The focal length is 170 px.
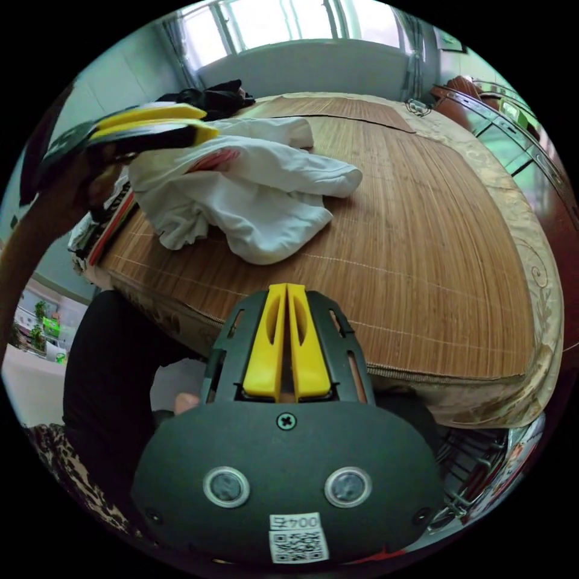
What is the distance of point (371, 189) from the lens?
0.244m

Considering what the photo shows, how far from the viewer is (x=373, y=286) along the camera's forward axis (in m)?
0.183

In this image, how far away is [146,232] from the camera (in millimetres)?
295

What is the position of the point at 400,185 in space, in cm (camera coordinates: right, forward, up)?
(21.1, 24.4, 21.3)

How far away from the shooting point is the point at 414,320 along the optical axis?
16.1 cm

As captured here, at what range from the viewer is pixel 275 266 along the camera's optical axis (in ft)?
0.683

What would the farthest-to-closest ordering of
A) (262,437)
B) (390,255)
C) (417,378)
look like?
1. (390,255)
2. (417,378)
3. (262,437)

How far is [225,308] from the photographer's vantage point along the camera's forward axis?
0.644 feet

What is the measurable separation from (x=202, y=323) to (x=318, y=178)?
0.257 m

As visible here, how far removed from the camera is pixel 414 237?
20.0 centimetres

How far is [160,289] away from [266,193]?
224mm

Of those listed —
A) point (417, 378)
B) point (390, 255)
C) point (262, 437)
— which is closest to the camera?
point (262, 437)

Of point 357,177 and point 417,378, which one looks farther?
point 357,177

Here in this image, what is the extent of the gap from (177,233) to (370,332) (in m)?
0.294

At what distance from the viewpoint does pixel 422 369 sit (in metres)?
0.140

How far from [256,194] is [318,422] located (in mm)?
258

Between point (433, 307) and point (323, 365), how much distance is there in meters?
0.186

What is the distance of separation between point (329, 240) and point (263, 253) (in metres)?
0.090

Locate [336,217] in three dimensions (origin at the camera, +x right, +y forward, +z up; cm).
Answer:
(6.6, 22.6, 11.4)

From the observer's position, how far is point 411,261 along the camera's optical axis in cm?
18.7

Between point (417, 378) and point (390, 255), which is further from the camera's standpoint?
point (390, 255)

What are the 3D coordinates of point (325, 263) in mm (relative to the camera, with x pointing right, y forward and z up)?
(42, 201, 39)

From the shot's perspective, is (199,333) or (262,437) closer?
(262,437)
